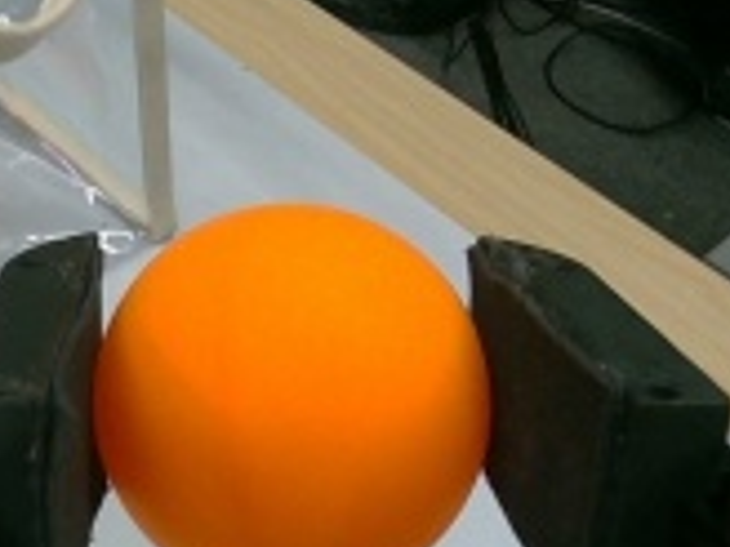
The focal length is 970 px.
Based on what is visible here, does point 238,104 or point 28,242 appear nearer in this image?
point 28,242

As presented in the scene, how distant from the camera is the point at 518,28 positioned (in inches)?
69.75

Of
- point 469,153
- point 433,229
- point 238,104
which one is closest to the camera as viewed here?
point 433,229

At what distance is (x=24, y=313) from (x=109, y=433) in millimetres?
14

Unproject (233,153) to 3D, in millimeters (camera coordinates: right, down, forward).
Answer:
(-57, -52, 411)

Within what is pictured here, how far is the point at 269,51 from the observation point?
0.505 metres

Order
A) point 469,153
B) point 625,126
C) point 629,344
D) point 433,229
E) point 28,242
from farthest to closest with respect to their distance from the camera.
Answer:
point 625,126, point 469,153, point 433,229, point 28,242, point 629,344

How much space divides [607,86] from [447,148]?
51.16 inches

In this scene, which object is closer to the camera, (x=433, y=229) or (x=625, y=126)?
(x=433, y=229)

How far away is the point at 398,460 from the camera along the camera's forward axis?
0.087 meters

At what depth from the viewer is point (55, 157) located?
0.382m

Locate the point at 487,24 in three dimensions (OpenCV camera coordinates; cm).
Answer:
(20.9, -44.2, 176.0)

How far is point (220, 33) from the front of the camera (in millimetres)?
506

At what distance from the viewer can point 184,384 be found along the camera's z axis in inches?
3.36

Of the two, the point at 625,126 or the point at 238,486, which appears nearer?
the point at 238,486

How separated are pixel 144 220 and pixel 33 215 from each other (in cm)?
4.3

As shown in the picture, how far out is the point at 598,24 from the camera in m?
1.821

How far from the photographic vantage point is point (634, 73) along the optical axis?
5.729 feet

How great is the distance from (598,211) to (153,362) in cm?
40.5

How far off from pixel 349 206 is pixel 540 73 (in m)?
1.356

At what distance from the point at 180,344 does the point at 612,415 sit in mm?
37

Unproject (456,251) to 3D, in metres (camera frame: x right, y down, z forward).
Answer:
(0.035, -0.009, 0.401)

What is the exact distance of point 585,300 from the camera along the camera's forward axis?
92 mm
